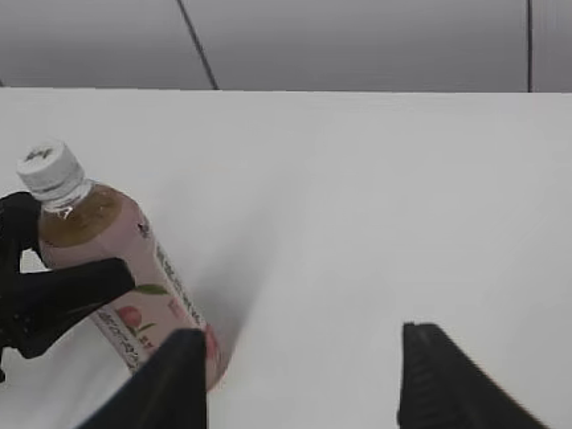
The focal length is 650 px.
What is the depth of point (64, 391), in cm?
51.6
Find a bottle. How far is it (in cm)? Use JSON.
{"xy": [90, 223], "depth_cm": 36.4}
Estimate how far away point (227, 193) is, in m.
0.630
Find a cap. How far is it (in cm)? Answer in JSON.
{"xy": [49, 170], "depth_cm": 35.2}
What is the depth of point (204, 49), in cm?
80.1
